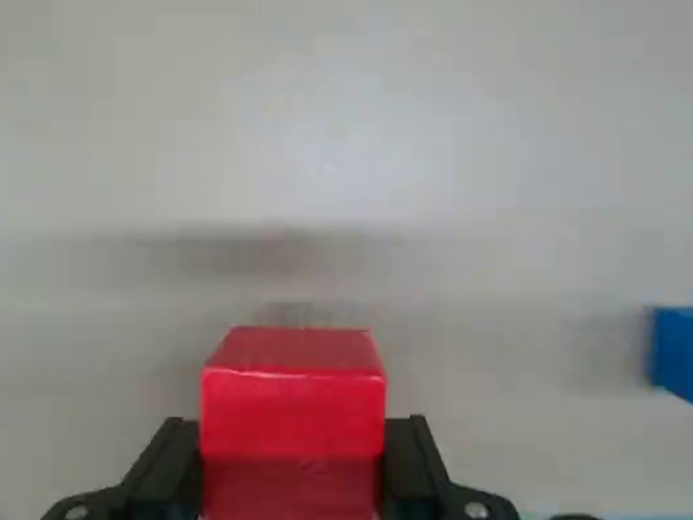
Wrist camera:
How far off is the spot at pixel (451, 195) from whoever took this picture?
Answer: Around 30.9cm.
Where along the depth axis is the spot at pixel (208, 68), counting from the camera?
Answer: Around 28.9cm.
How far does the camera sit from the spot at pixel (437, 155)?
Answer: Around 30.5cm.
The spot at pixel (603, 125) closer than 14cm to the lens? (Y/N)
Answer: N.
Can you estimate how far the spot at pixel (603, 125) is from the spot at pixel (437, 155)?
Answer: Around 10.2cm.
What's the distance from my viewpoint to the spot at pixel (205, 229)?
Answer: Around 29.9cm.
Depth estimate for the spot at pixel (489, 91), please.
Answer: Around 30.3cm.
More than 71cm between the camera and the spot at pixel (614, 495)? (Y/N)
Answer: N.
